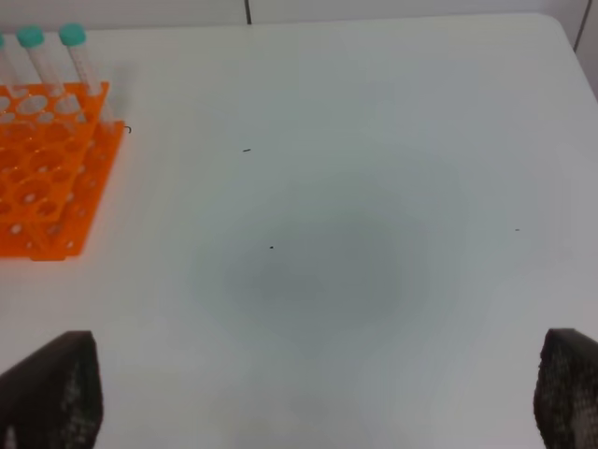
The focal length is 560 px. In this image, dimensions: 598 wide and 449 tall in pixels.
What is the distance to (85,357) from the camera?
112 millimetres

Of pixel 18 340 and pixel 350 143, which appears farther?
pixel 350 143

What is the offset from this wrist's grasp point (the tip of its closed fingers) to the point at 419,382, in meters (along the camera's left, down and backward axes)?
(-0.078, 0.074, -0.266)

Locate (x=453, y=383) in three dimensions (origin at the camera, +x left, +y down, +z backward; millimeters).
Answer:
(-106, 105, -383)

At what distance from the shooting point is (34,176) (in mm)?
462

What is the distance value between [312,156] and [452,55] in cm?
22.5

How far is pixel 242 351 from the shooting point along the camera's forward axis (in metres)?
0.41

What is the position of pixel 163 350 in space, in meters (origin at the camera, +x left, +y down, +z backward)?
(0.097, 0.089, -0.411)

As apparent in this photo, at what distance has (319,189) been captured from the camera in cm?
51.1

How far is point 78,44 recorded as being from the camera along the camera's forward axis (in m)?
0.49

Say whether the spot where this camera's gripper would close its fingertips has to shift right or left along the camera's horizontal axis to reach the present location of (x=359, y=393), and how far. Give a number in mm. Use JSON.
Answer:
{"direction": "right", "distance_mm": 37}

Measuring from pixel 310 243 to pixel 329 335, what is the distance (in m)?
0.09

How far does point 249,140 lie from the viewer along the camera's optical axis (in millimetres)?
561

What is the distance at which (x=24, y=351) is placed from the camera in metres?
0.42

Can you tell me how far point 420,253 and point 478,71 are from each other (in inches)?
10.50

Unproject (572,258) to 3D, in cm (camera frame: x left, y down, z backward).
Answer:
(-21.6, 2.4, -44.6)

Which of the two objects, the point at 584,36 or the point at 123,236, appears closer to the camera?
the point at 123,236

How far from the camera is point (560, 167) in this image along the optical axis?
20.19 inches

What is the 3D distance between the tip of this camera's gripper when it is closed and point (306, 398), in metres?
0.28

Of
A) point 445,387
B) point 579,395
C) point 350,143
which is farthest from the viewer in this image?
point 350,143

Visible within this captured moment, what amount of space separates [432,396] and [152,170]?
1.066 ft

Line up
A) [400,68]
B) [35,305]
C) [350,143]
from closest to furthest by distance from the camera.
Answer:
[35,305], [350,143], [400,68]

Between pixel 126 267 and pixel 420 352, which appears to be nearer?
pixel 420 352

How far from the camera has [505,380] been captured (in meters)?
0.38

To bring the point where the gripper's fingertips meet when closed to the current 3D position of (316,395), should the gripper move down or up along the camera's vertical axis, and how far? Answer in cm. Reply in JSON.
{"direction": "down", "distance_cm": 8.2}

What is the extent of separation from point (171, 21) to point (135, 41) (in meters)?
0.05

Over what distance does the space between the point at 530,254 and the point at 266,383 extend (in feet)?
0.76
